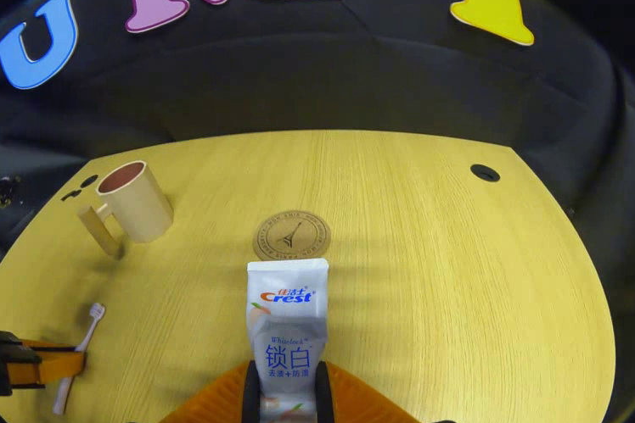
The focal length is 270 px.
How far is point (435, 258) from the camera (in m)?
0.270
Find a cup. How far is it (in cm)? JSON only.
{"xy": [135, 202], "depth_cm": 30.1}
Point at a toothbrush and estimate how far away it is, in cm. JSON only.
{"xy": [98, 310], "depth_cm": 26.5}
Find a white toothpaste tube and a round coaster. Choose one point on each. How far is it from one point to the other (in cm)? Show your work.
White toothpaste tube: at (286, 282), depth ≈ 13.9 cm
Round coaster: at (294, 231), depth ≈ 32.6 cm
Offset across the image ≈ 4.4 cm
Depth offset = 32.6 - 13.9 = 18.7 cm
Distance = sqrt(offset across the image^2 + depth offset^2) = sqrt(4.4^2 + 18.7^2) = 19.2 cm
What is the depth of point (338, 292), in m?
0.261
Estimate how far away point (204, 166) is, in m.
0.475
